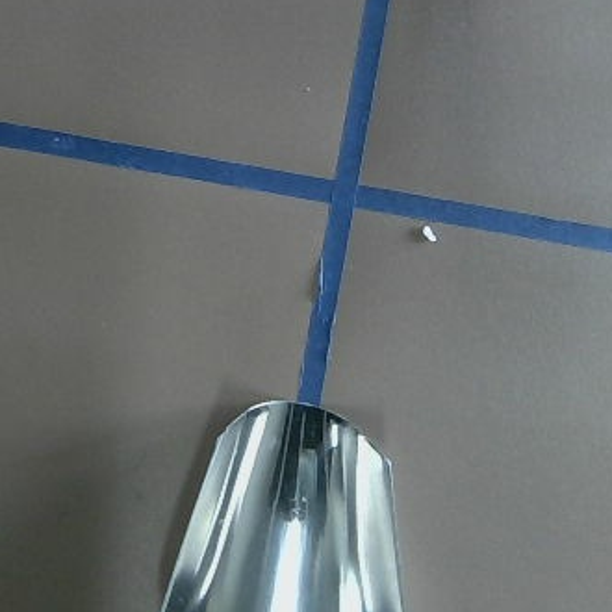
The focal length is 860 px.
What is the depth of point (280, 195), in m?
0.36
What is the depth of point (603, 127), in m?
0.37
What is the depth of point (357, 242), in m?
0.36
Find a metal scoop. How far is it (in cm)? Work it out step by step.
Position in the image: (286, 561)
Edges: (190, 522), (394, 522)
Apparent span = 394 - 190 = 204 px
Real span ≈ 8.2 cm
Distance from the camera = focal length · real span / apparent span = 860 · 8.2 / 204 = 34.6 cm
